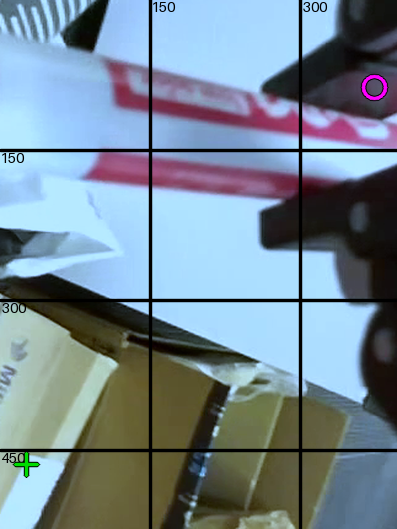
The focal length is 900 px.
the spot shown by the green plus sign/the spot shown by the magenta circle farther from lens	the spot shown by the green plus sign
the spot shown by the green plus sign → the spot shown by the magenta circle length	92cm
